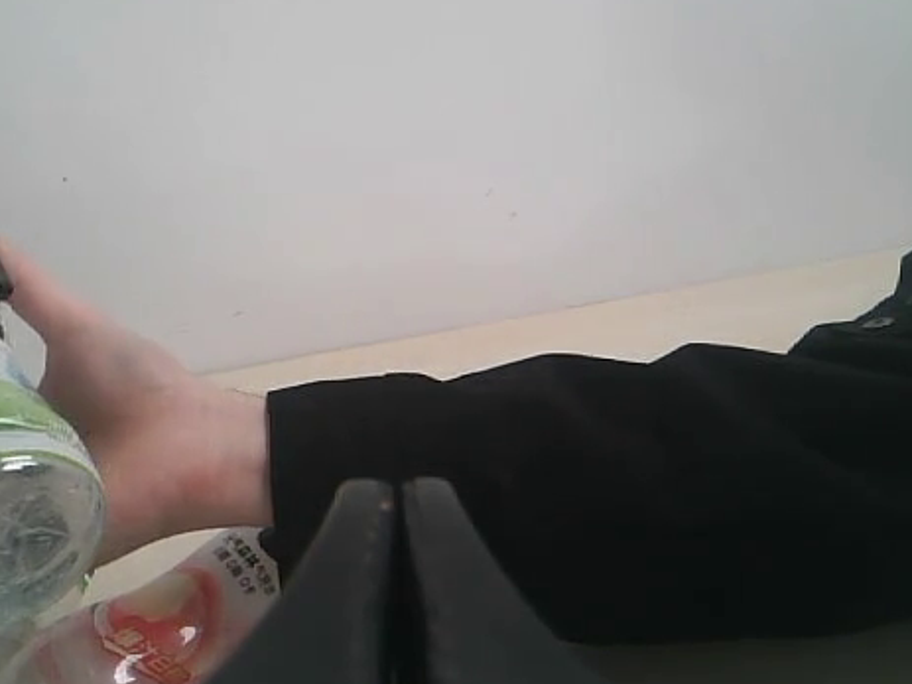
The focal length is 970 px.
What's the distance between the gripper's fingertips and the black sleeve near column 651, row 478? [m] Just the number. 0.212
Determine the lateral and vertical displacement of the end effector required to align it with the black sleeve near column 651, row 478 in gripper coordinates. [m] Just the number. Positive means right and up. (0.084, -0.095)
